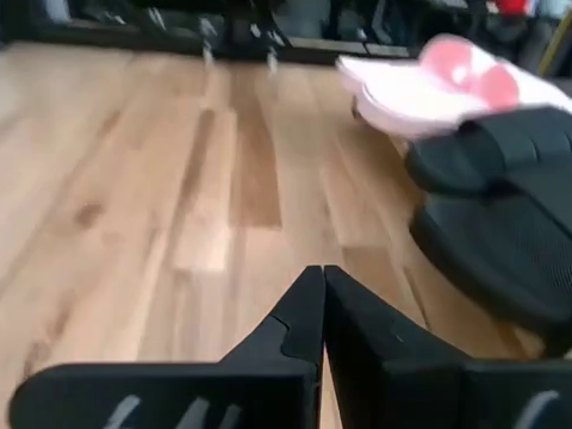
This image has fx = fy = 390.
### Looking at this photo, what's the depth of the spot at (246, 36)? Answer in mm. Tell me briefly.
The spot at (246, 36) appears at a camera distance of 661 mm.

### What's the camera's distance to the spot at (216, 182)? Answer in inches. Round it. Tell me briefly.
The spot at (216, 182) has a depth from the camera of 14 in.

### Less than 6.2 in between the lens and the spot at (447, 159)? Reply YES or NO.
NO.

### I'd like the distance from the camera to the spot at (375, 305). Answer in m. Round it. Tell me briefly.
The camera sees the spot at (375, 305) at a depth of 0.08 m.

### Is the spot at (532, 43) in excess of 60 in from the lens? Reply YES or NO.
YES.

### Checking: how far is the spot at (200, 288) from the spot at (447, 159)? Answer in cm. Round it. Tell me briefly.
Measured point to point, the spot at (200, 288) and the spot at (447, 159) are 19 cm apart.

